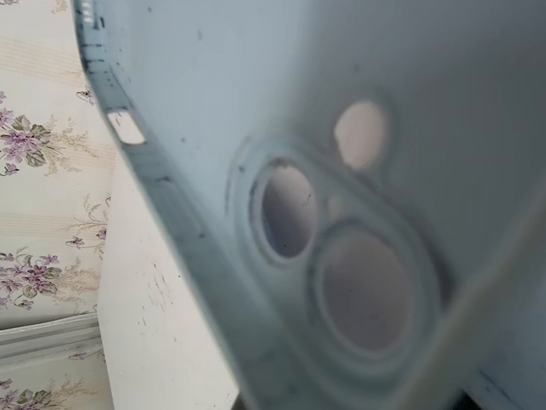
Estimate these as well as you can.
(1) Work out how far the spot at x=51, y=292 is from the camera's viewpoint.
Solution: The spot at x=51, y=292 has a depth from the camera of 62.5 cm.
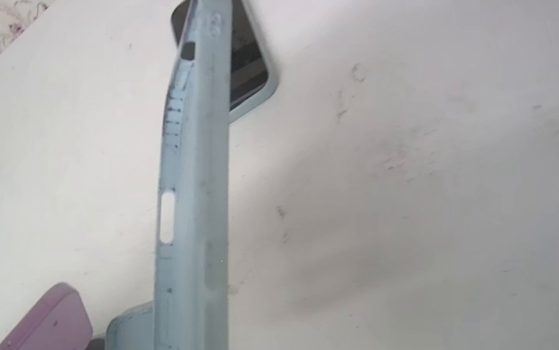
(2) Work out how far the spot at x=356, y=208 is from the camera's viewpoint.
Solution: The spot at x=356, y=208 has a depth from the camera of 25.7 cm.
